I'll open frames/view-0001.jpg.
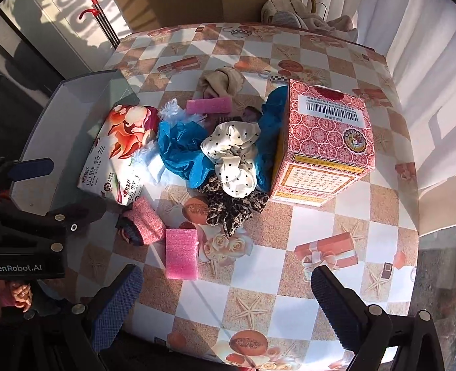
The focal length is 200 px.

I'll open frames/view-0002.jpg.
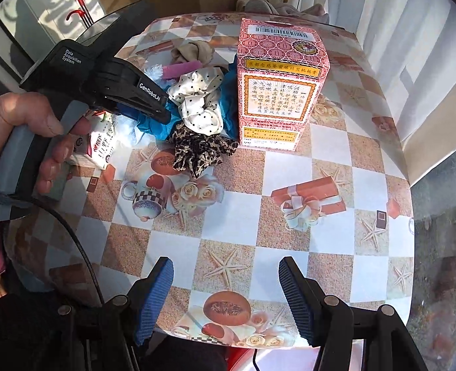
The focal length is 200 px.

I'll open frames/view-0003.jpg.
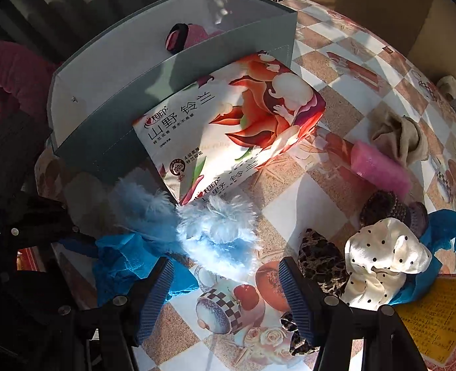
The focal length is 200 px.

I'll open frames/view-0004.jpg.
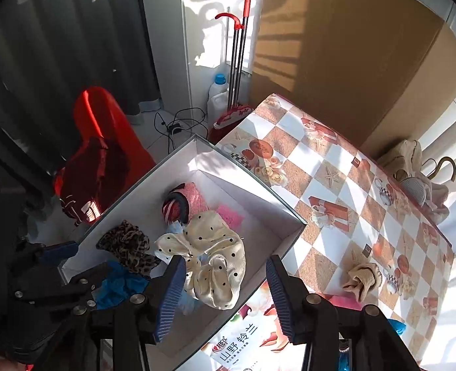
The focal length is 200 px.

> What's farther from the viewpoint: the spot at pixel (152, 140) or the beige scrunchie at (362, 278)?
spot at pixel (152, 140)
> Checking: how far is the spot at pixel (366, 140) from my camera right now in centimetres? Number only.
51.7
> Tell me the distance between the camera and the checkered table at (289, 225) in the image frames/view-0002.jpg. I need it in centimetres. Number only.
23.5
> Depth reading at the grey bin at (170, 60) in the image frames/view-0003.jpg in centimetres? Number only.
14.2
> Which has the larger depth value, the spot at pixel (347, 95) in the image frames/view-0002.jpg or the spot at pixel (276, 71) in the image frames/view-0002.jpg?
spot at pixel (347, 95) in the image frames/view-0002.jpg
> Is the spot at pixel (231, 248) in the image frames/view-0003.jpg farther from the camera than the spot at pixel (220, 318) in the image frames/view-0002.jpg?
No.
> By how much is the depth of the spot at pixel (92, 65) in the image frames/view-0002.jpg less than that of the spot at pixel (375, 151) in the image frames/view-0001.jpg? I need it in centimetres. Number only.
19.2
